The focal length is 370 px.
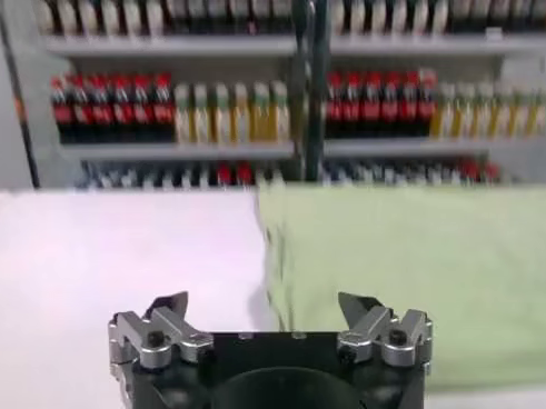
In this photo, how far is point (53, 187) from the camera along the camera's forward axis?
1312 millimetres

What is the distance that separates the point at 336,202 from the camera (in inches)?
19.16

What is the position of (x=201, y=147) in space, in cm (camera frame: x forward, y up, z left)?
(120.7, 19.1, 24.0)

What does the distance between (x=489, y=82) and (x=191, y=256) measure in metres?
1.427

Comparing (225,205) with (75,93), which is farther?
(75,93)

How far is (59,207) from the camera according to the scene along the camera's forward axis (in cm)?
46.0

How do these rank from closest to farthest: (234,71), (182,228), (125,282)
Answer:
(125,282), (182,228), (234,71)

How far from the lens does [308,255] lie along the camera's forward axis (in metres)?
0.393

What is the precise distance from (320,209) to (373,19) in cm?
91.3

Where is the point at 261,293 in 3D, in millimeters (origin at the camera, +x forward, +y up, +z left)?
(343, -84, 11)

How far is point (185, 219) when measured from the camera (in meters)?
0.442

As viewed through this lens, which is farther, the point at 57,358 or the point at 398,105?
the point at 398,105

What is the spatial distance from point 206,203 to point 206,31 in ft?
2.732

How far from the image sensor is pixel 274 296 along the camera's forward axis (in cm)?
33.5

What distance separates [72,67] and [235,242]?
110.1 cm

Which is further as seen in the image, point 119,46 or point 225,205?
point 119,46

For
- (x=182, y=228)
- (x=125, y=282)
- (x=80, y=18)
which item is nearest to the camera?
(x=125, y=282)

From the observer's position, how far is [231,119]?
3.954 feet

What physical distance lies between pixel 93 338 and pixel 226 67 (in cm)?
110.3

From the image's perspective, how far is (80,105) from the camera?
1.112 meters

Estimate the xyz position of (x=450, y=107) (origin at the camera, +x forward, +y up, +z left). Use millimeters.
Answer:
(1326, 340, -621)

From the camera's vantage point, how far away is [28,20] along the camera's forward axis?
3.658 ft

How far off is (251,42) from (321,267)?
36.56 inches
